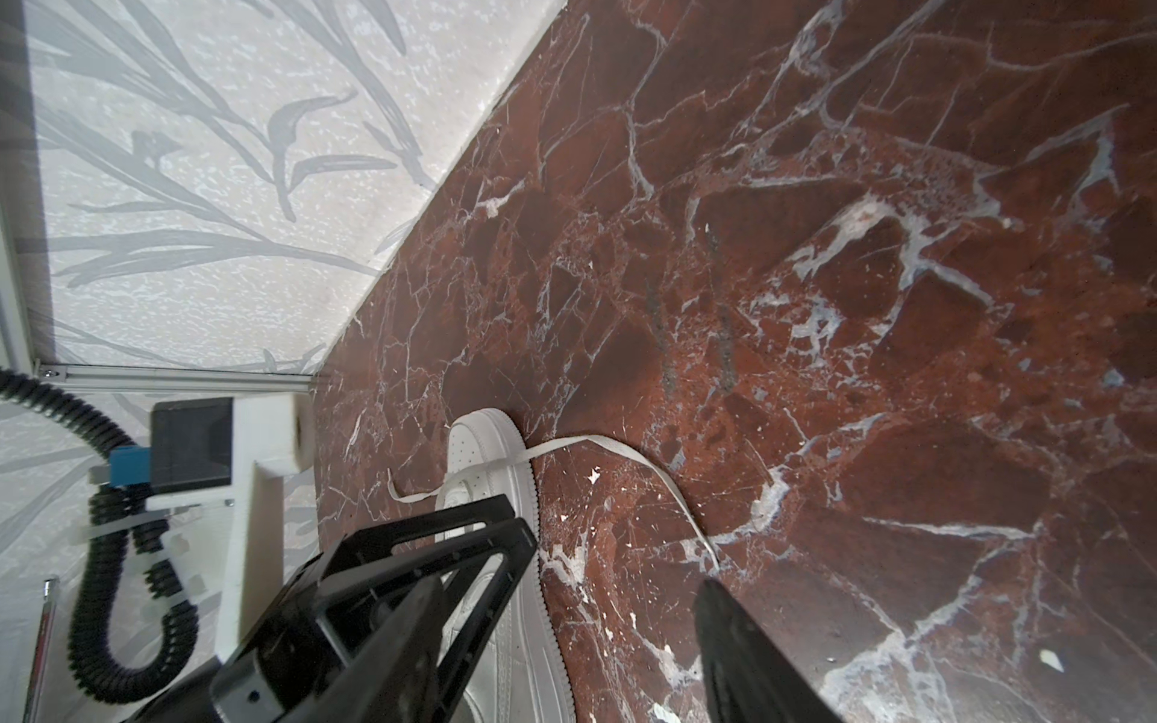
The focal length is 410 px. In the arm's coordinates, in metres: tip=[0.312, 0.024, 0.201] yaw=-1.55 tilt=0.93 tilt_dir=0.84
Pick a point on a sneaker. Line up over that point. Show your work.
Sneaker: at (520, 684)
Going straight down, the gripper lands at: (797, 487)
Gap right in the image ≈ -0.186 m
Gap up in the image ≈ -0.151 m
Image right, in the arm's axes = (cos(yaw), sin(yaw)) = (cos(-1.55), sin(-1.55)) = (0.021, -1.000)
Image up, in the arm's axes = (-sin(yaw), cos(yaw)) = (1.000, 0.021)
Move = gap right × image right + gap up × image up = -0.186 × (0.021, -1.000) + (-0.151) × (1.000, 0.021) = (-0.155, 0.183) m
Goal = tip + move = (0.312, 0.024) + (-0.155, 0.183) = (0.157, 0.207) m
Distance to move = √((-0.155)² + 0.183²) = 0.240 m
Lined up already (within 0.02 m)? 0.240 ≥ 0.02, so no
